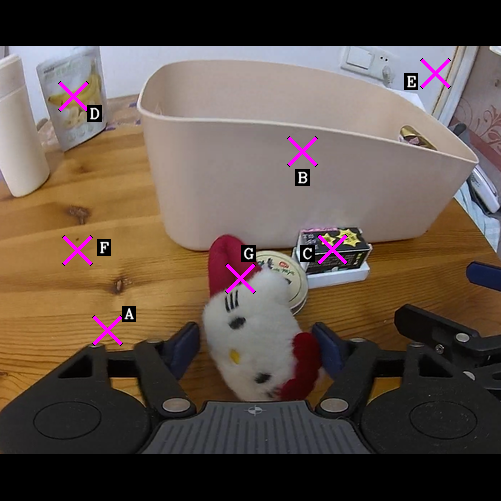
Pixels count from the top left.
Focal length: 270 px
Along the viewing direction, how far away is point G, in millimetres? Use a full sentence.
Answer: In this image, the depth of point G is roughly 155 mm.
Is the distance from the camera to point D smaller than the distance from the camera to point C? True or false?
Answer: False.
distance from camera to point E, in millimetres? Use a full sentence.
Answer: Looking through the camera, point E is about 522 mm away.
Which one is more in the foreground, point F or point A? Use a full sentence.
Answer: Of point F and point A, nearest the camera position is point A.
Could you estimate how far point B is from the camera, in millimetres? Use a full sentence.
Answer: From where the picture was taken, point B is about 134 mm away.
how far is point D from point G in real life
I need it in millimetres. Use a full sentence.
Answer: From point G to point D it is 358 mm.
